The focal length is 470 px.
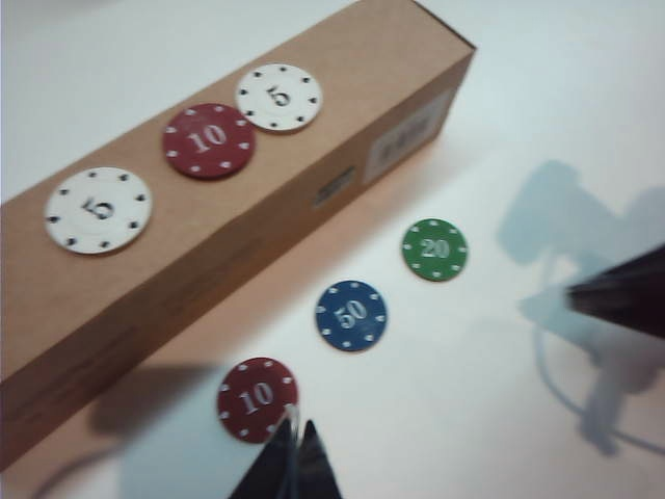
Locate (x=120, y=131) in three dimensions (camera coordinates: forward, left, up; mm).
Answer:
(280, 131, 70)

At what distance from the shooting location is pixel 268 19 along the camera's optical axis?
328 millimetres

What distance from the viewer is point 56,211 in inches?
7.18

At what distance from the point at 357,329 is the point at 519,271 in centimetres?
9.9

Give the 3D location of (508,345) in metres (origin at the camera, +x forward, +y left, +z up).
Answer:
(0.250, -0.088, -0.050)

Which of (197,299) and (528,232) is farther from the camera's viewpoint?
(528,232)

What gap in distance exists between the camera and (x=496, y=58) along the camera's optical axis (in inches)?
13.11

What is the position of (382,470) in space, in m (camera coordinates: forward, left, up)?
(0.220, -0.019, -0.102)

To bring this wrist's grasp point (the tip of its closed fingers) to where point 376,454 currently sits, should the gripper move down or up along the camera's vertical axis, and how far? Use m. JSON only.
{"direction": "down", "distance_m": 0.058}

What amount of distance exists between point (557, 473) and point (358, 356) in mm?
109

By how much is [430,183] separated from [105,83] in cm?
21.0

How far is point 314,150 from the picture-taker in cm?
20.8

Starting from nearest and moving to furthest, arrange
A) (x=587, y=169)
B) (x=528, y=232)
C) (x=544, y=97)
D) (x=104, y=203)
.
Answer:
(x=104, y=203)
(x=528, y=232)
(x=587, y=169)
(x=544, y=97)

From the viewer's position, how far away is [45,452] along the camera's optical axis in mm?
208

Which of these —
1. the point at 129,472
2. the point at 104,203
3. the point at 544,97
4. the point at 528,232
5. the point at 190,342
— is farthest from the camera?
the point at 544,97

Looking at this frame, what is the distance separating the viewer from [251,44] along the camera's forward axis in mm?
318

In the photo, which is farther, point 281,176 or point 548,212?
point 548,212

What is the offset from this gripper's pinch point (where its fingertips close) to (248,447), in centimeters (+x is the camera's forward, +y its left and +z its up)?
(12.3, 3.3, -5.3)

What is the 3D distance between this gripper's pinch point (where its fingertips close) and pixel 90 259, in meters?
0.12

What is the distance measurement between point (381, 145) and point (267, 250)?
0.262 ft

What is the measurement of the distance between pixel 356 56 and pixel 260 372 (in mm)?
162

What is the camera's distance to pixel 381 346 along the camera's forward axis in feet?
0.80

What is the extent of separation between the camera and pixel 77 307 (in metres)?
0.17

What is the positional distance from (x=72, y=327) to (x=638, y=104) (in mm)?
365

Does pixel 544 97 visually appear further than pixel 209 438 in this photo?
Yes

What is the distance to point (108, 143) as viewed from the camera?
200 mm

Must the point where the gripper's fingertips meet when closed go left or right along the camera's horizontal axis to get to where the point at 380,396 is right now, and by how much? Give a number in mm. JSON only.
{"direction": "right", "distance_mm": 29}
